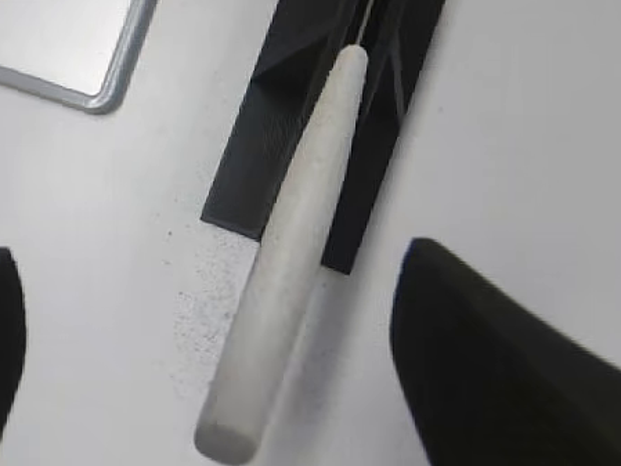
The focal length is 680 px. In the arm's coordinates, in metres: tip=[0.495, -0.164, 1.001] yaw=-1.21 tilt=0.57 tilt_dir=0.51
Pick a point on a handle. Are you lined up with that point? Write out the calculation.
Handle: at (274, 304)
Where the gripper would land: (246, 264)
Offset right in the image ≈ 0.012 m
Offset up in the image ≈ -0.008 m
Image right, in the arm's axes = (cos(yaw), sin(yaw)) = (cos(-1.21), sin(-1.21)) = (0.353, -0.936)
Image up, in the arm's axes = (-sin(yaw), cos(yaw)) = (0.936, 0.353)
Move = offset right × image right + offset up × image up = 0.012 × (0.353, -0.936) + (-0.008) × (0.936, 0.353) = (-0.003, -0.014) m
New position = tip + move = (0.495, -0.164) + (-0.003, -0.014) = (0.492, -0.178) m
Length of the move = √((-0.003)² + (-0.014)²) = 0.014 m
Lined up (within 0.02 m)? 0.014 < 0.02, so yes
